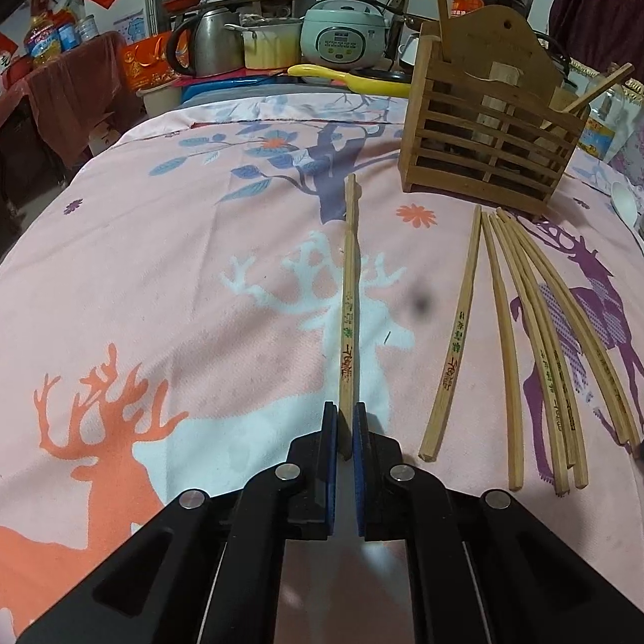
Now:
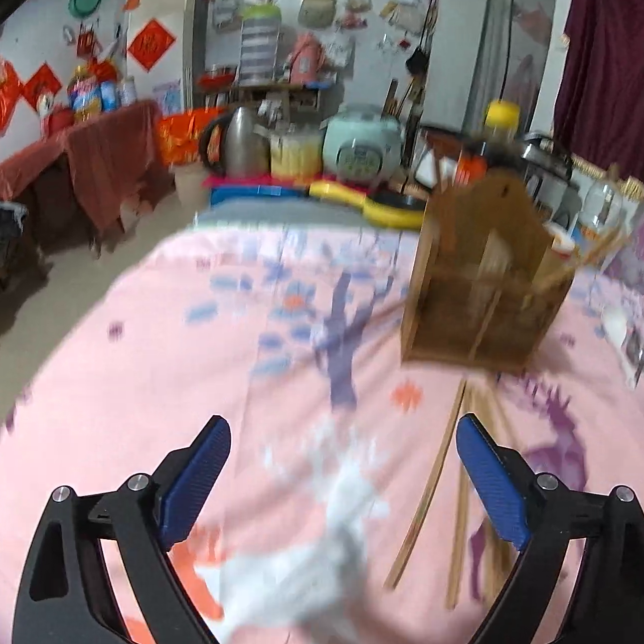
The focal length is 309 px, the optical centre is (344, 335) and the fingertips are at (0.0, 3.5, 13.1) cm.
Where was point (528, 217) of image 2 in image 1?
[534, 49]
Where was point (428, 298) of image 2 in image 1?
[431, 110]
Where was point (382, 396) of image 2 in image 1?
[385, 213]
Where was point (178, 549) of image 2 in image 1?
[110, 418]
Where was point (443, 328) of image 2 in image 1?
[449, 151]
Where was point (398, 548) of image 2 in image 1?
[433, 395]
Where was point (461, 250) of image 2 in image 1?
[464, 66]
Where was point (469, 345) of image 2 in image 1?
[481, 173]
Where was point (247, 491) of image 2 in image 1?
[207, 324]
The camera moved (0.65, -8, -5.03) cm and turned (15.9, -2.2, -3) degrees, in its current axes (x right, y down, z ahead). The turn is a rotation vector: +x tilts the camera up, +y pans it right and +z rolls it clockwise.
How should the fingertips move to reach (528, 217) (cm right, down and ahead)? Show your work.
Match in image 1: (534, 49)
Lens distortion: too large to triangulate
Estimated depth ≈ 25.2 cm
Right of the camera ≈ 18.3 cm
Down from the camera ≈ -11.7 cm
Offset = (right, down, depth) - fingertips = (18.3, -11.7, 25.2) - (0.0, 3.5, 13.1) = (18.3, -15.2, 12.1) cm
Between the fingers? no
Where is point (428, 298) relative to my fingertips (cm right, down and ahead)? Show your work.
Match in image 1: (431, 110)
Lens distortion: too large to triangulate
Estimated depth ≈ 26.2 cm
Right of the camera ≈ 7.3 cm
Down from the camera ≈ -3.2 cm
Offset = (right, down, depth) - fingertips = (7.3, -3.2, 26.2) - (0.0, 3.5, 13.1) = (7.3, -6.7, 13.1) cm
Between the fingers? no
